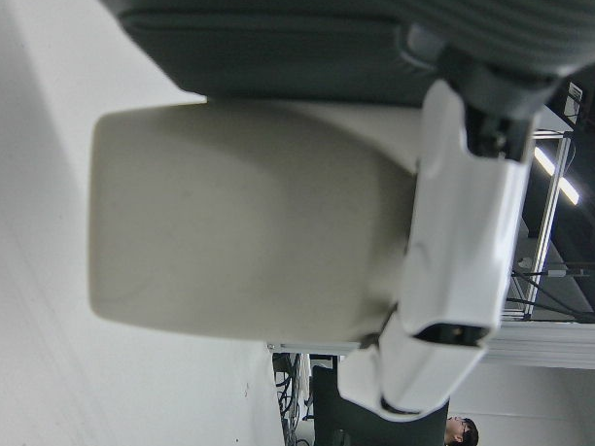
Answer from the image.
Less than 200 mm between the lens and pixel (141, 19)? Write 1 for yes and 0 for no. 1
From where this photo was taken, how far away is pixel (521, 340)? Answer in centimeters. about 63.4 cm
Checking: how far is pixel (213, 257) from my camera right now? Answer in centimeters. about 9.9 cm
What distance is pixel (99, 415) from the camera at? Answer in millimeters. about 303 mm
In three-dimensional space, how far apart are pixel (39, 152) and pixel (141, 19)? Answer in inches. about 8.0 in
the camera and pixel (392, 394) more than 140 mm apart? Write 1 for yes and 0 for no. 0
